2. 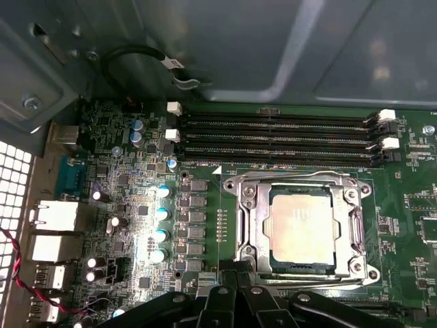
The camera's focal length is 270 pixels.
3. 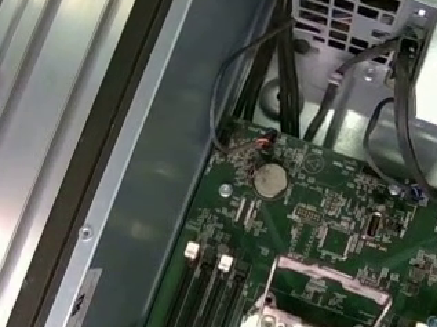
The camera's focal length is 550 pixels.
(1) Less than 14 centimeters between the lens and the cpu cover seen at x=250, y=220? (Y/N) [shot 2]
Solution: N.
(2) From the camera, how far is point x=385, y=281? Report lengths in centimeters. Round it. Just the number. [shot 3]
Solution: 31
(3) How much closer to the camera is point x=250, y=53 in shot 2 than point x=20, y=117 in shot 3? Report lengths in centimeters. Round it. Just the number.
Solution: 22
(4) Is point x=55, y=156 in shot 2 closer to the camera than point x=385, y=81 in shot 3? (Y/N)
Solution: Y.
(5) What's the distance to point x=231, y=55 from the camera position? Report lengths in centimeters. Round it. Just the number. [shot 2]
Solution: 16
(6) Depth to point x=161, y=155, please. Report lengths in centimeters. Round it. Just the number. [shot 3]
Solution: 25
